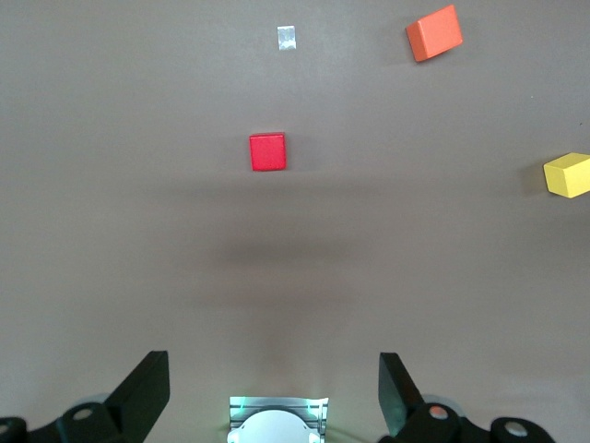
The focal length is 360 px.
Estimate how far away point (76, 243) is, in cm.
59.6
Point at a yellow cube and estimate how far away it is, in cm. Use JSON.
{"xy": [567, 176], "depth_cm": 53.2}
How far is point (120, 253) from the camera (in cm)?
60.4
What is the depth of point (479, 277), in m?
0.635
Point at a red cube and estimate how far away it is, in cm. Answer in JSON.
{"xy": [268, 152], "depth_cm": 50.7}
